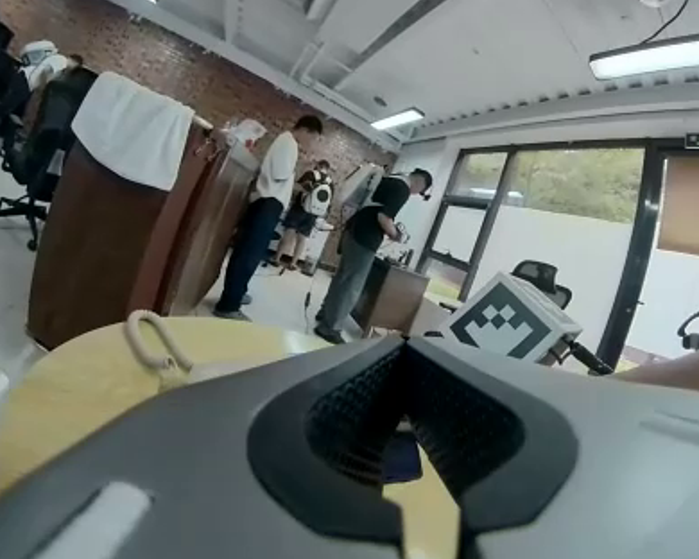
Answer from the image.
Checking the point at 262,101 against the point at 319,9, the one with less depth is the point at 319,9.
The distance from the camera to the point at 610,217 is 1.6 m.
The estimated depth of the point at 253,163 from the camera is 1.4 m.
